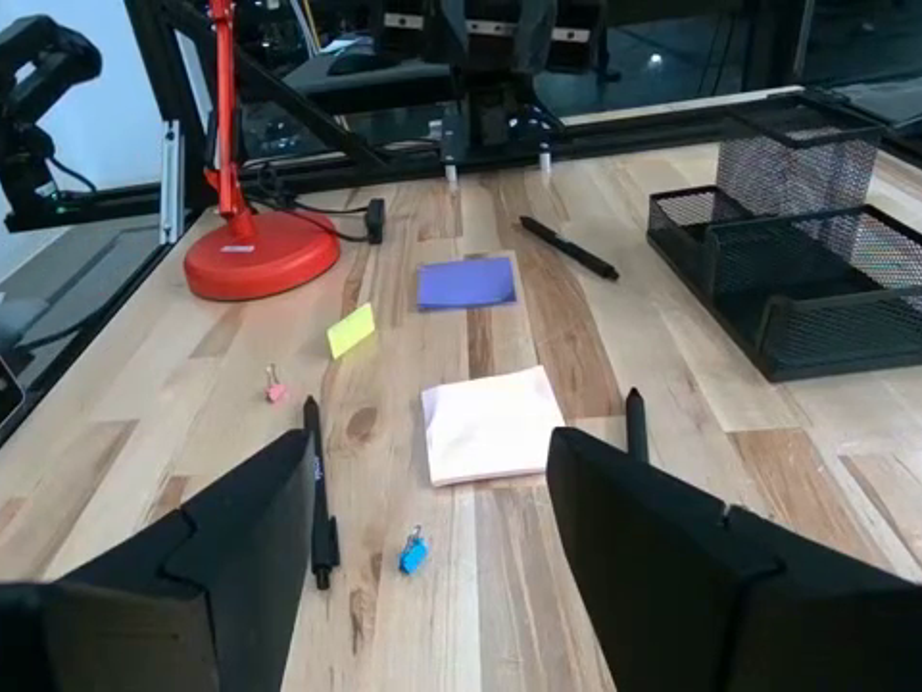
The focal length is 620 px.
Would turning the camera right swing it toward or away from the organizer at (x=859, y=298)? toward
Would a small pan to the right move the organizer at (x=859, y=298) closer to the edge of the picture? no
